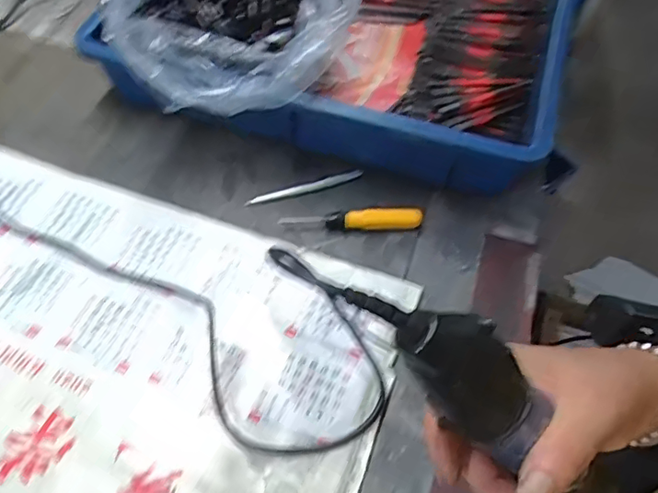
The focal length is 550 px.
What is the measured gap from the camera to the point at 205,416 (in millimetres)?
400

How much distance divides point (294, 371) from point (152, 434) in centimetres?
11.1

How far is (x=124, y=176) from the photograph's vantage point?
50.6cm

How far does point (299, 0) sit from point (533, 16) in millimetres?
241

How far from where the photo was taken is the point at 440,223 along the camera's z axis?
50.2cm

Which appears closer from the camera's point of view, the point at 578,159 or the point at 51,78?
the point at 51,78

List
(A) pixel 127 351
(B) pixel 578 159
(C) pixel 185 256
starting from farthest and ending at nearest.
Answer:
(B) pixel 578 159 > (C) pixel 185 256 > (A) pixel 127 351

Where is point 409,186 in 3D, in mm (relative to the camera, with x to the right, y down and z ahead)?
(73, -55, 511)

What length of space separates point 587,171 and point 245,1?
3.462 ft

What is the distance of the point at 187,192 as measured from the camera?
503 mm

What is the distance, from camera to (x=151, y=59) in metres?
0.441

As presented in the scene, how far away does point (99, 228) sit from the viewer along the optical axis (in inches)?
19.02

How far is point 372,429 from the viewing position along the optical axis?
390 mm

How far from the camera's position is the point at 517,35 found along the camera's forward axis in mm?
541

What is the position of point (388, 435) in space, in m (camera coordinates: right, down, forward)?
(0.043, 0.137, 0.401)

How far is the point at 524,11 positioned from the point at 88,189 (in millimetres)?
457

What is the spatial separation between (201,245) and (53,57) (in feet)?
0.982

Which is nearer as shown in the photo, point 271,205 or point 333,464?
point 333,464

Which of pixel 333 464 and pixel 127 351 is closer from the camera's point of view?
pixel 333 464

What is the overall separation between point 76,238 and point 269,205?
171 millimetres

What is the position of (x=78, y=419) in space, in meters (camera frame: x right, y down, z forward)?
(-0.183, 0.127, 0.398)

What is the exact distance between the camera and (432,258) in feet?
1.545

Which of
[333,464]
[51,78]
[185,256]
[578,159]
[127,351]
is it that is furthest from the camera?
[578,159]
